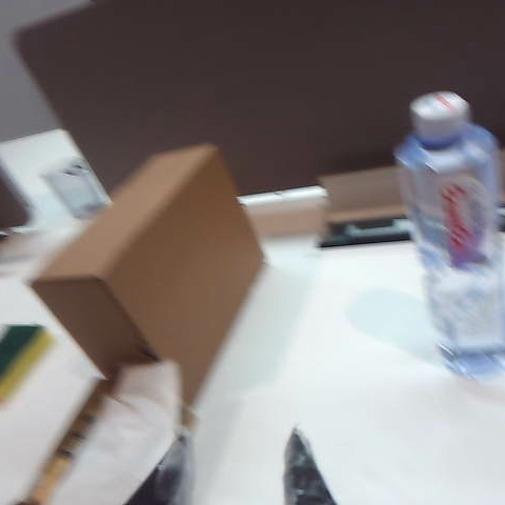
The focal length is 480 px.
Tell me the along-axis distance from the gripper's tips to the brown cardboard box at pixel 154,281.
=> 29.5 cm
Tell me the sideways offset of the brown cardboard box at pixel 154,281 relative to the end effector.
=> left by 12.0 cm
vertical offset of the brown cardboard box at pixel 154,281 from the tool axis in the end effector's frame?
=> down by 17.2 cm
